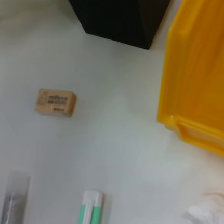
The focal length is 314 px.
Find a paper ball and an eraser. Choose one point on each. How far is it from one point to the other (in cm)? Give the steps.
Paper ball: pixel (222, 214), depth ≈ 23.9 cm
Eraser: pixel (55, 102), depth ≈ 28.3 cm
Offset across the image ≈ 16.4 cm
Depth offset = 28.3 - 23.9 = 4.4 cm
Straight-line distance = √(offset across the image² + depth offset²) = √(16.4² + 4.4²) = 17.0 cm
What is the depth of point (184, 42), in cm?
17.3
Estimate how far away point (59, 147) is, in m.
0.28
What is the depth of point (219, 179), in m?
0.26
